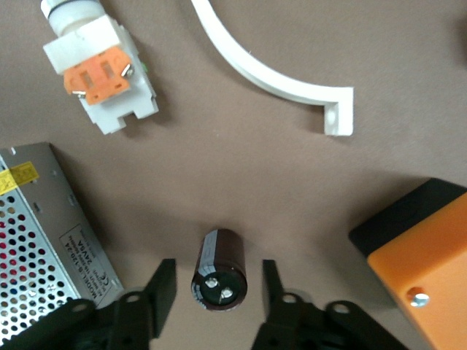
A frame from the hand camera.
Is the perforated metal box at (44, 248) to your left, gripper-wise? Yes
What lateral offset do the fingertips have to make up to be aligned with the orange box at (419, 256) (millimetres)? Right by 102 millimetres
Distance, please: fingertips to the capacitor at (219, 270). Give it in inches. Approximately 1.0 inches
